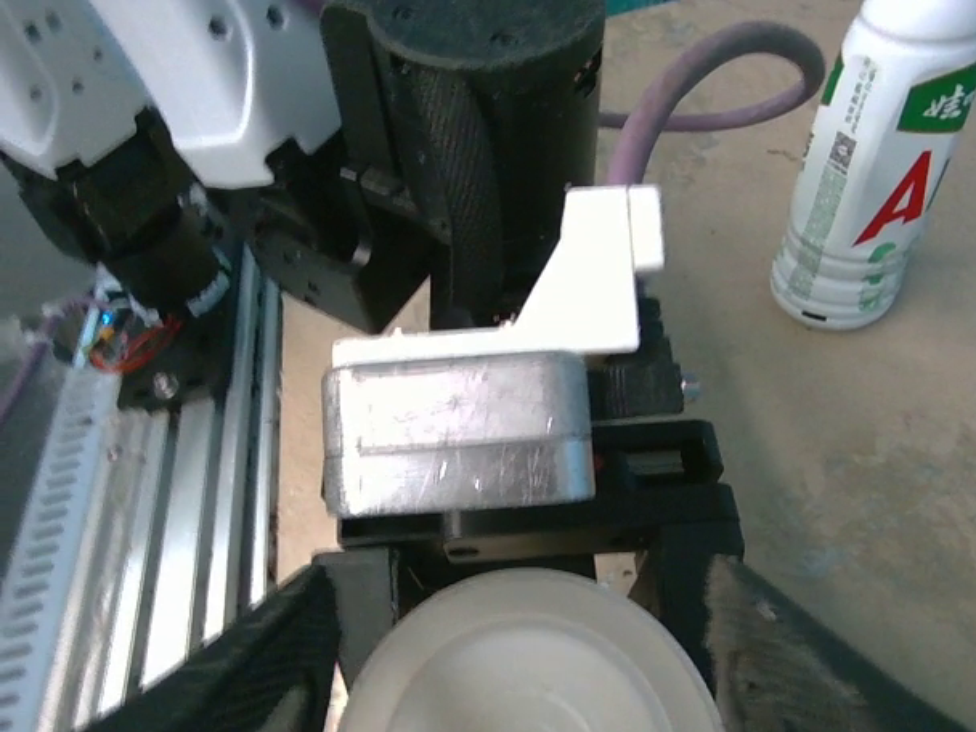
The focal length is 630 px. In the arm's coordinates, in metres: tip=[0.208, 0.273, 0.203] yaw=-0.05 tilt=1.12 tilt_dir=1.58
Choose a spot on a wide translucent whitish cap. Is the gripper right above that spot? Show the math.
Wide translucent whitish cap: at (522, 670)
Where the gripper would land: (526, 603)
Offset right in the picture ≈ 0.000 m
Offset up in the picture ≈ -0.010 m
Picture right, in the arm's axes = (cos(yaw), sin(yaw)) = (cos(-0.05), sin(-0.05)) = (0.999, -0.050)
Picture up, in the arm's axes = (-sin(yaw), cos(yaw)) = (0.050, 0.999)
Move = offset right × picture right + offset up × picture up = 0.000 × (0.999, -0.050) + (-0.010) × (0.050, 0.999) = (-0.001, -0.010) m
Goal = tip + move = (0.208, 0.273) + (-0.001, -0.010) = (0.207, 0.263) m
Length of the move = √((-0.001)² + (-0.010)²) = 0.010 m
Lined up (within 0.02 m)? 0.010 < 0.02, so yes
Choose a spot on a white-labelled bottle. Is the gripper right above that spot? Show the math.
White-labelled bottle: at (904, 81)
Where the gripper would land: (526, 603)
Offset right in the picture ≈ 0.143 m
Offset up in the picture ≈ 0.206 m
Picture right, in the arm's axes = (cos(yaw), sin(yaw)) = (cos(-0.05), sin(-0.05)) = (0.999, -0.050)
Picture up, in the arm's axes = (-sin(yaw), cos(yaw)) = (0.050, 0.999)
Move = offset right × picture right + offset up × picture up = 0.143 × (0.999, -0.050) + 0.206 × (0.050, 0.999) = (0.153, 0.199) m
Goal = tip + move = (0.208, 0.273) + (0.153, 0.199) = (0.361, 0.472) m
Length of the move = √(0.153² + 0.199²) = 0.251 m
Lined up (within 0.02 m)? 0.251 ≥ 0.02, so no
